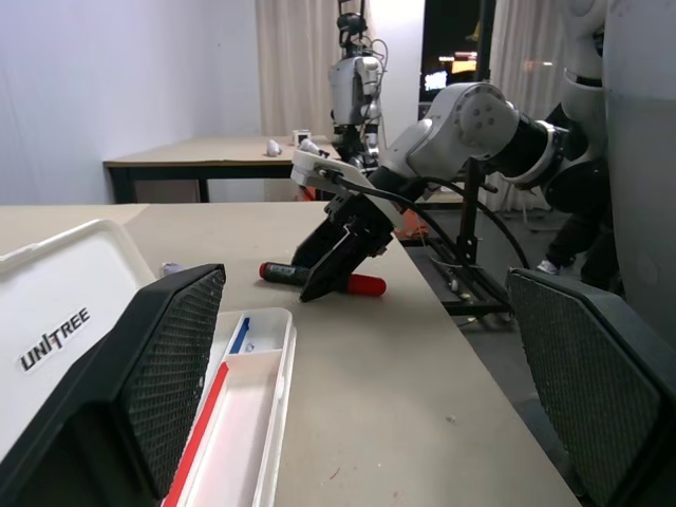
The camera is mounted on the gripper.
Along the camera's viewing axis, the spot at pixel column 389, row 481 is 19 cm out.
Of the pair the spot at pixel column 351, row 289 and the spot at pixel column 498, row 471, the one farther out is the spot at pixel column 351, row 289.
From the lens, the spot at pixel column 485, row 97 is about 33 cm away.
Between the spot at pixel column 326, row 185 and the spot at pixel column 154, row 424, the lens is nearest to the spot at pixel column 154, row 424.
Along the camera's viewing axis, the spot at pixel column 485, row 139 is 34 cm out.
distance from the spot at pixel column 389, row 481 to the spot at pixel column 351, row 289 is roughly 21 cm
